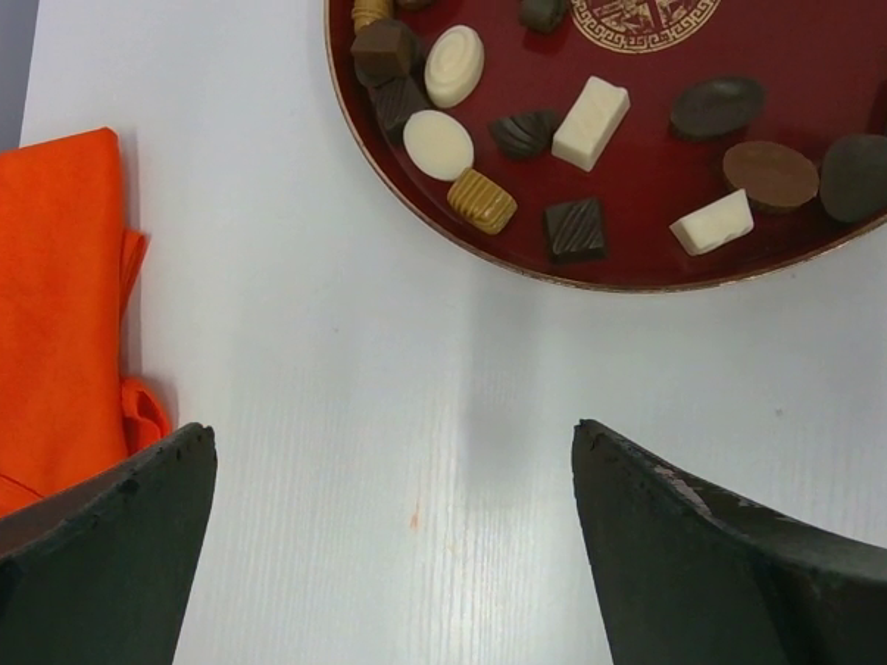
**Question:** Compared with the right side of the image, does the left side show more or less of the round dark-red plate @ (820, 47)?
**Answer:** less

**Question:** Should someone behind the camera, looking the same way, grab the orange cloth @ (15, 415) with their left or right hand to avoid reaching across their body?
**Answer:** left

